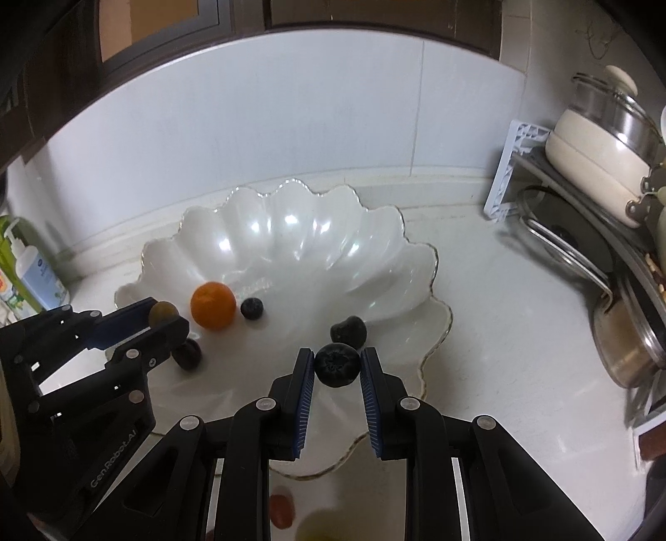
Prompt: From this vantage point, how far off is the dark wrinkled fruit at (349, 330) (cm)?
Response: Roughly 19.9cm.

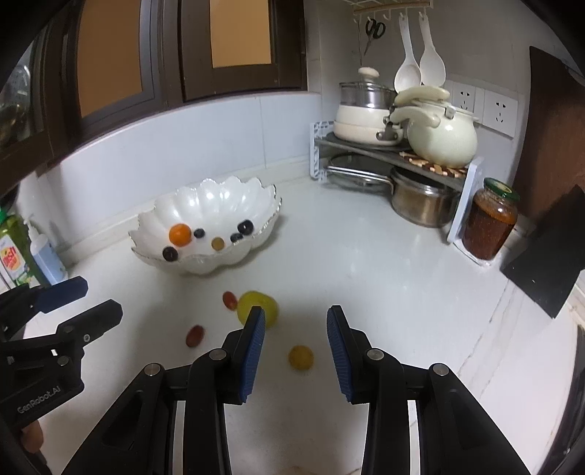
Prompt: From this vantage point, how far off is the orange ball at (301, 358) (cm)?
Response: Roughly 21.2cm.

